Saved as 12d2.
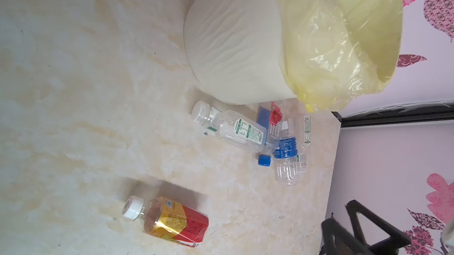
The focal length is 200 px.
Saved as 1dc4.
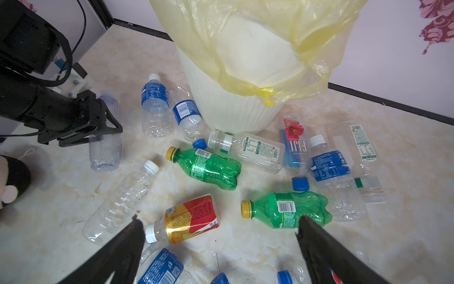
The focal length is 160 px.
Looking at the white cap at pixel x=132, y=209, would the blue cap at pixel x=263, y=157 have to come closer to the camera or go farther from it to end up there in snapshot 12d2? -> closer
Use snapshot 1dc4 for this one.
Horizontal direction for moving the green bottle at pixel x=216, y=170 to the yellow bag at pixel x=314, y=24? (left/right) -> right
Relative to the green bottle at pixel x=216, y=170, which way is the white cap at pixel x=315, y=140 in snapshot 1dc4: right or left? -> right
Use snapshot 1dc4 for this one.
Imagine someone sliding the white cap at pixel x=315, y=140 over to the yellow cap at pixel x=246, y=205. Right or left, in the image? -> left
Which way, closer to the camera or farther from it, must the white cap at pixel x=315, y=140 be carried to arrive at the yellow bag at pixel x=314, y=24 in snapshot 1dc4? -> closer
